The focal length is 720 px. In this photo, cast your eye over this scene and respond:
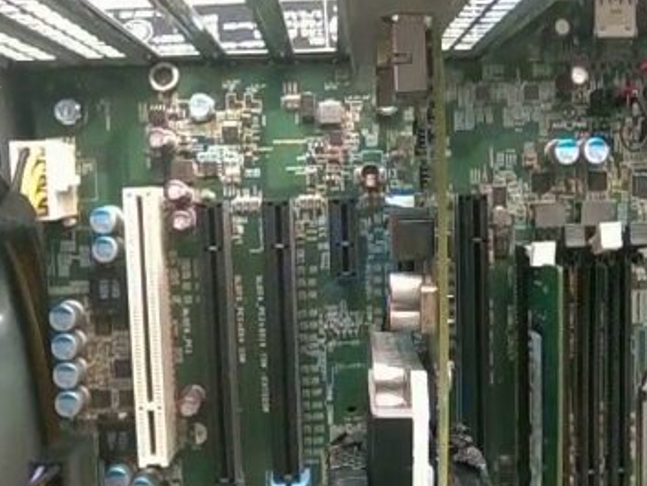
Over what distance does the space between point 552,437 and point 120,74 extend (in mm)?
173

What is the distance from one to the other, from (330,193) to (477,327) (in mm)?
64

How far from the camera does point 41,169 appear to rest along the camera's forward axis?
0.208 meters

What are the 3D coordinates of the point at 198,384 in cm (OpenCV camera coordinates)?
(-4.0, 4.5, 23.5)

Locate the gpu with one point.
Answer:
(400,455)

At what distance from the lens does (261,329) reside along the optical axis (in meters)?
0.234

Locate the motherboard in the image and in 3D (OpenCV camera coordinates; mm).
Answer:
(297,164), at (-8, -25, 231)

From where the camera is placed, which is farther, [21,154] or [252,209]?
[252,209]

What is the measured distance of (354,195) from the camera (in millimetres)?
231

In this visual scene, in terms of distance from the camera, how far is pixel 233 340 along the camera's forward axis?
0.233 metres

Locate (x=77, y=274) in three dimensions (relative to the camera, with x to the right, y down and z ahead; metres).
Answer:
(-0.077, 0.010, 0.233)

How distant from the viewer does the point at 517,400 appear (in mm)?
231

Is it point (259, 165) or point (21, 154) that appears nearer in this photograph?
point (21, 154)

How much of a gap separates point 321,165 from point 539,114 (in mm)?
72

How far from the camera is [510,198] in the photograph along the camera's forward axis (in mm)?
230

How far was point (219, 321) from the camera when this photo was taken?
0.758ft

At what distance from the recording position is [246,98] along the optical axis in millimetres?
229

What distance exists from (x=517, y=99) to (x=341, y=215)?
0.068 m
